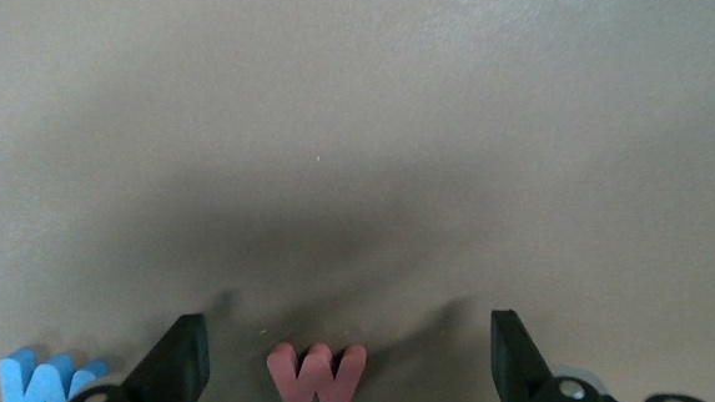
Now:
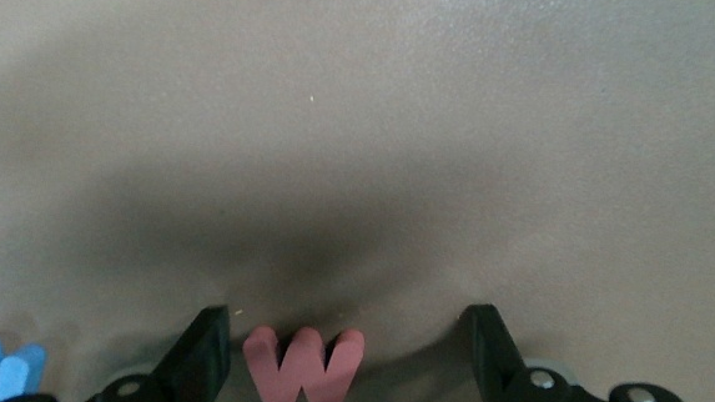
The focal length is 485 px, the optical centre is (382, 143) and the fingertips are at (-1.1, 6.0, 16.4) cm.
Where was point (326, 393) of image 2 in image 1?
[336, 397]
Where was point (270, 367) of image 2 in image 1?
[289, 377]
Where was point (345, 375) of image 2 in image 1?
[351, 381]
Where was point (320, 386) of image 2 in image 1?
[330, 391]
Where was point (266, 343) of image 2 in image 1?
[286, 357]
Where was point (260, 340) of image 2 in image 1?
[281, 354]
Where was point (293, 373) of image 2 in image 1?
[309, 381]
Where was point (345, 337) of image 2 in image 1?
[350, 351]
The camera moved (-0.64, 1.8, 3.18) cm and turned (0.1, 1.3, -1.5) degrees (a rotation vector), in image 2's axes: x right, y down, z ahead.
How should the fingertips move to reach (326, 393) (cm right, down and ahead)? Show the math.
In image 1: (336, 397)
Lens distortion: small
Corrected for the turn = (336, 397) rotated by (-0.1, -1.3, 1.5) degrees = (318, 397)
Disparity in x = 318 - 326 = -8 px, too small to triangulate
Depth by eye ≈ 14.5 cm
Right of the camera = (x - centre x) × depth / focal length = (326 - 382) × 14.5 / 485 = -1.7 cm
Down from the camera = (y - centre y) × depth / focal length = (393 - 143) × 14.5 / 485 = 7.5 cm
Offset = (right, down, depth) - fingertips = (-1.7, 7.5, 14.5) - (-1.1, 6.0, 16.4) = (-0.6, 1.5, -1.9) cm
Between the fingers? maybe
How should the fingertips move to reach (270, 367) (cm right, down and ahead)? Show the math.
In image 1: (289, 377)
Lens distortion: small
Corrected for the turn = (289, 377) rotated by (-0.1, -1.3, 1.5) degrees = (271, 376)
Disparity in y = 376 - 367 = 9 px, too small to triangulate
Depth by eye ≈ 14.4 cm
Right of the camera = (x - centre x) × depth / focal length = (270 - 382) × 14.4 / 485 = -3.3 cm
Down from the camera = (y - centre y) × depth / focal length = (367 - 143) × 14.4 / 485 = 6.7 cm
Offset = (right, down, depth) - fingertips = (-3.3, 6.7, 14.4) - (-1.1, 6.0, 16.4) = (-2.2, 0.7, -2.0) cm
Between the fingers? maybe
